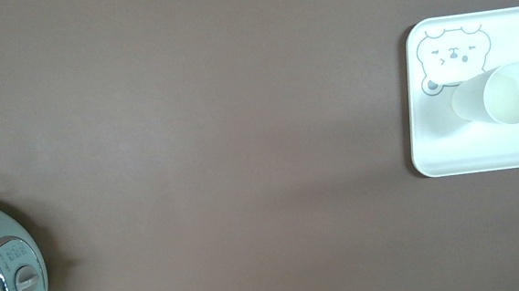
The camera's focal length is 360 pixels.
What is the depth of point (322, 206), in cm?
53.3
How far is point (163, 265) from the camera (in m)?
0.550
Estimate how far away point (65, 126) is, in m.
0.524
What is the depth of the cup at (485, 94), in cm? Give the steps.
Actual span ≈ 5.9 cm
Endpoints: (485, 73), (485, 121)
Apparent span = 121 − 73 = 48 px
Distance from the camera = focal length × actual span / apparent span = 360 × 5.9 / 48 = 44.2 cm
